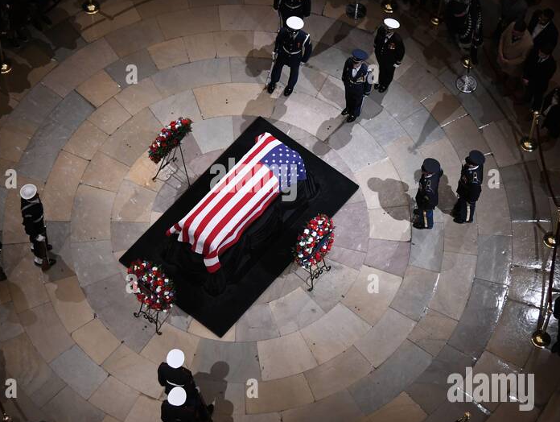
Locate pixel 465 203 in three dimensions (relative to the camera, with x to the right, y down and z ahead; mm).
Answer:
(3155, -129, 17775)

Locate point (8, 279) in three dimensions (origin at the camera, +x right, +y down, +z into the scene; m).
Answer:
(-4.50, 1.13, 17.10)

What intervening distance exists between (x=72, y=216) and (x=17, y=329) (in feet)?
7.43

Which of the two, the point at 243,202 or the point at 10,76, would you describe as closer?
the point at 243,202

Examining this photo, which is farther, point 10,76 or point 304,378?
point 10,76

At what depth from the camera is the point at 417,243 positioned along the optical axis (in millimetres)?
17734

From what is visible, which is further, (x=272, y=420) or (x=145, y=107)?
(x=145, y=107)

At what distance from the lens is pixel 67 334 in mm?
16640

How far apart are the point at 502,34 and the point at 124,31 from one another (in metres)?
7.14

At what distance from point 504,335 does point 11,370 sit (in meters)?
7.86

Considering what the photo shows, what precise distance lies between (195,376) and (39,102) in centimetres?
613

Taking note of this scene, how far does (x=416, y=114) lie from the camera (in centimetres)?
1921

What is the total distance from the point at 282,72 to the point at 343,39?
4.88 feet

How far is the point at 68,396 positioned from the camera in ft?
52.5

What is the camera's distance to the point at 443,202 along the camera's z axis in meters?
18.2

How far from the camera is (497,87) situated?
19.4 meters

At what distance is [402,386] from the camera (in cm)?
1629

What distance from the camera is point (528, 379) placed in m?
16.3

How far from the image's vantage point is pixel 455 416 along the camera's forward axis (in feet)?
52.5

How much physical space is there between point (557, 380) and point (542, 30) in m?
6.09

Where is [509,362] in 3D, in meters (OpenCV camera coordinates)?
(3.62, 2.39, 16.47)
